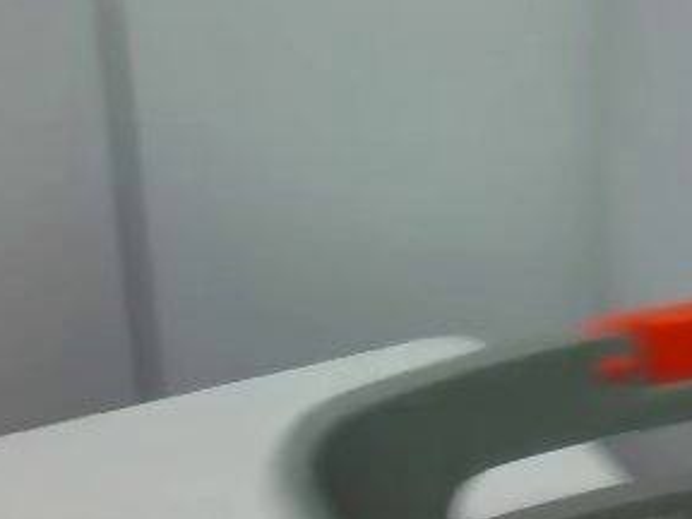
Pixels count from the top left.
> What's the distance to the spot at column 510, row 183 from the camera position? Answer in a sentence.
From where the picture was taken, the spot at column 510, row 183 is about 0.858 meters away.
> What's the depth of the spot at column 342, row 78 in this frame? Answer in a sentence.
Looking through the camera, the spot at column 342, row 78 is about 0.806 meters away.
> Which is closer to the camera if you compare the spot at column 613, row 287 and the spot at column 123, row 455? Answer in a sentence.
Measured from the camera, the closer of the spot at column 613, row 287 and the spot at column 123, row 455 is the spot at column 123, row 455.
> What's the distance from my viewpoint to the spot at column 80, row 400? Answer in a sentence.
The estimated depth of the spot at column 80, row 400 from the camera is 0.867 meters.
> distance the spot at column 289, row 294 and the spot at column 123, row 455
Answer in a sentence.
The actual distance between the spot at column 289, row 294 and the spot at column 123, row 455 is close to 0.191 meters.
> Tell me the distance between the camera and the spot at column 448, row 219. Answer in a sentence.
The camera is separated from the spot at column 448, row 219 by 0.868 meters.
